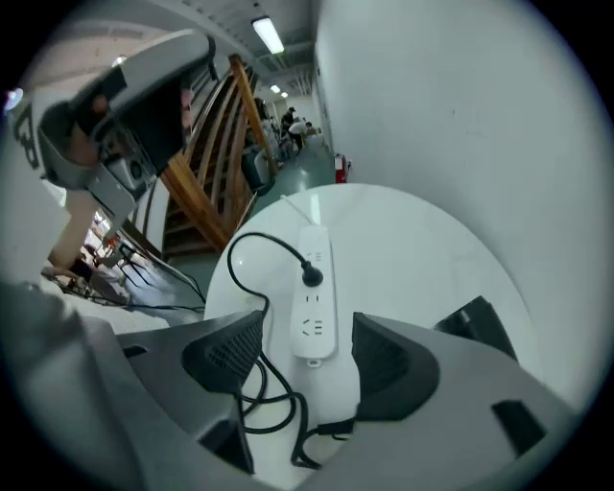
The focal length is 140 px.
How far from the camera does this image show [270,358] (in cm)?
16.0

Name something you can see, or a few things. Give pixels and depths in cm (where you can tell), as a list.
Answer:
- black cable (264,381)
- black plug (312,277): 18.5 cm
- white power strip (316,299): 17.5 cm

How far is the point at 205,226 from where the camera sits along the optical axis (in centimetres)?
116.4

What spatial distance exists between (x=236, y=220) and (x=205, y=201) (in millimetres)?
732

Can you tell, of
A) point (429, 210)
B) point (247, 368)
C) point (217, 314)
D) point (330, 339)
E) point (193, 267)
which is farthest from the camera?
point (193, 267)

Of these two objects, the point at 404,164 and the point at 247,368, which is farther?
the point at 404,164

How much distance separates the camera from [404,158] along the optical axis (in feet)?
1.57

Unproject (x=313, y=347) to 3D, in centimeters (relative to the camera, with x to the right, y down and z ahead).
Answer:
(0.6, 11.4, 14.0)

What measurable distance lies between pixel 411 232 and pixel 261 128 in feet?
9.59

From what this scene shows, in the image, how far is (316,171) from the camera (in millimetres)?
2529

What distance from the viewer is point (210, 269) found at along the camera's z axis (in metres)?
1.47

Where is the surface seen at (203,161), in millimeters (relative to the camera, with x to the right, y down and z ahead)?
(-918, -732, 1023)

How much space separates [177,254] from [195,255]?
0.42 meters

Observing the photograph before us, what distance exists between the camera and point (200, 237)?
5.346ft

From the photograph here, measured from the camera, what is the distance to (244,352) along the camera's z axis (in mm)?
68

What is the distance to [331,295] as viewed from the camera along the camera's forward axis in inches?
6.87

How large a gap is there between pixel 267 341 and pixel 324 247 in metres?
0.16

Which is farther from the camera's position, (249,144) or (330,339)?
(249,144)
